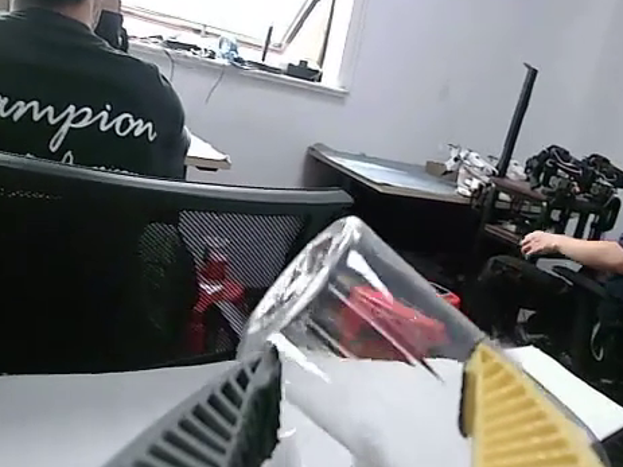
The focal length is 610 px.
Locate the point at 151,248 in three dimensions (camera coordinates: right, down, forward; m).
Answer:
(-0.156, 0.014, 0.597)

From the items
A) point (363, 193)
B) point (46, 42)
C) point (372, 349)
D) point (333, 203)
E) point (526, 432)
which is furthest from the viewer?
point (363, 193)

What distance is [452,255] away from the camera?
2.47 m

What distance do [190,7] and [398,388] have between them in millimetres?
2597

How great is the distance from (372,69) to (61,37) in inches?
73.67

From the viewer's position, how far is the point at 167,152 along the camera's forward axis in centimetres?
92.8

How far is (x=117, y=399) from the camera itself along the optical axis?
0.53 m

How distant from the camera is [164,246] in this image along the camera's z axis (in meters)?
0.60

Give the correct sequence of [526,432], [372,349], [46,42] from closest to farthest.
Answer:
[526,432], [372,349], [46,42]

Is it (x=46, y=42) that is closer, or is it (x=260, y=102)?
(x=46, y=42)

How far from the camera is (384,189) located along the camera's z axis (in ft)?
6.51

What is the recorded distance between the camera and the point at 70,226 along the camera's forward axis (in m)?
0.55

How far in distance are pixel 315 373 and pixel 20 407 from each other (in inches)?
17.12

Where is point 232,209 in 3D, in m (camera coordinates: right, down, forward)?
(-0.076, -0.023, 0.587)

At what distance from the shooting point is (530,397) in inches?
4.22

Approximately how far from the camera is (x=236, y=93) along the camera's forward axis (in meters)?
2.39

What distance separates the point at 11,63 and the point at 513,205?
5.431ft

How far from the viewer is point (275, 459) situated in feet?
0.94

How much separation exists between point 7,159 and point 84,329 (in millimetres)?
209

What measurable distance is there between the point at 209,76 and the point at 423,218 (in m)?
1.00

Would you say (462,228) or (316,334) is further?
(462,228)

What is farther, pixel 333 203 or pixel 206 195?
pixel 333 203

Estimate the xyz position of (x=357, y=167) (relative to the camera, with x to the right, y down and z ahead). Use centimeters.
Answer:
(16.8, -24.1, 221.0)
